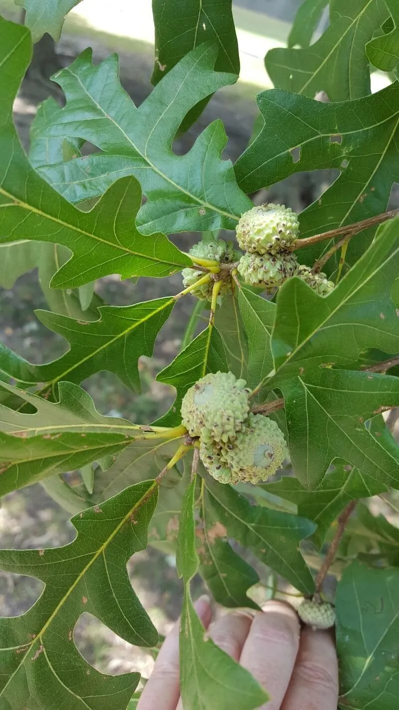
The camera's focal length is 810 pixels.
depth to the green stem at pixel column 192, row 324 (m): 0.36
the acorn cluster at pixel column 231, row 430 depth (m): 0.25
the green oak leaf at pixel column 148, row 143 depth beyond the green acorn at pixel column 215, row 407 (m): 0.05
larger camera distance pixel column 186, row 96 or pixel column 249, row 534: pixel column 249, row 534
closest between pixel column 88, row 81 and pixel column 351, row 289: pixel column 351, row 289
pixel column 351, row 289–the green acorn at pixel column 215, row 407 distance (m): 0.05
